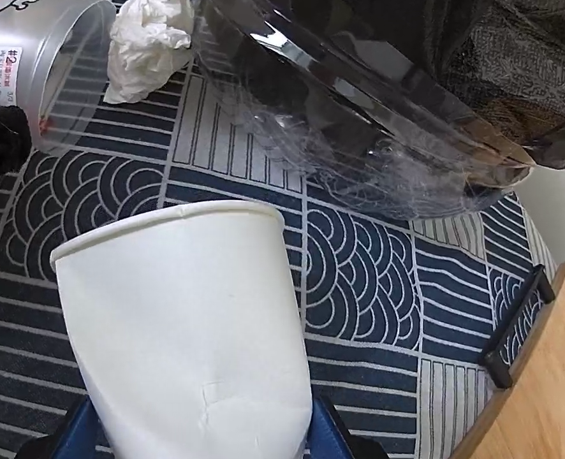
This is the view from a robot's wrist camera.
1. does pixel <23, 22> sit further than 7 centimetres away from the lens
Yes
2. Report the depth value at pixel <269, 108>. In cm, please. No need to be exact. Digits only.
19
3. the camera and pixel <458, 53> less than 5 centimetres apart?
No
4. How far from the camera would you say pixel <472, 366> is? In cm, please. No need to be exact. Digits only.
21
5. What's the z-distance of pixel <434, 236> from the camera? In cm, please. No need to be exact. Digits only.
25
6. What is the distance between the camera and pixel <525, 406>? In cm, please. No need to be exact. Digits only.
20
